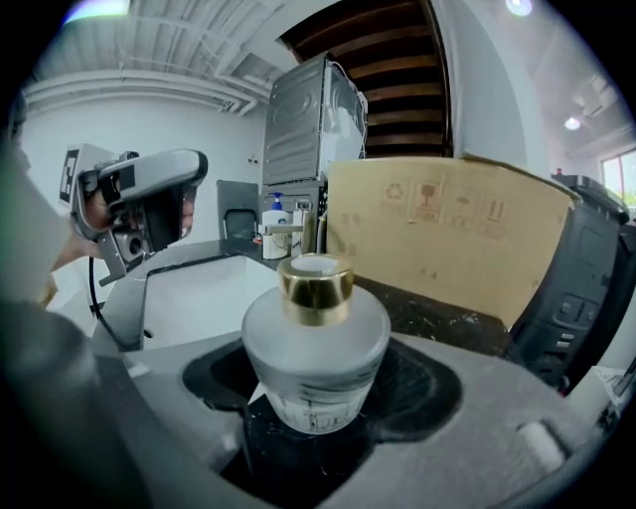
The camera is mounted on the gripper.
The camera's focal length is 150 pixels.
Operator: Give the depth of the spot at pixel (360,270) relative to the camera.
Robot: 361 mm
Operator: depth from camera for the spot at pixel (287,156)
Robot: 788 mm
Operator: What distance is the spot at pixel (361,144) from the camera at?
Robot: 864 mm
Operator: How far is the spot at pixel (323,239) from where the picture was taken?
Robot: 769 mm
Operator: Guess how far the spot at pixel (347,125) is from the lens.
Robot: 712 mm
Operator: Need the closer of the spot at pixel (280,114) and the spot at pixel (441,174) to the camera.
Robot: The spot at pixel (441,174)
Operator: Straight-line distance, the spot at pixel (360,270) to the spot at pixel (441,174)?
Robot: 265 mm
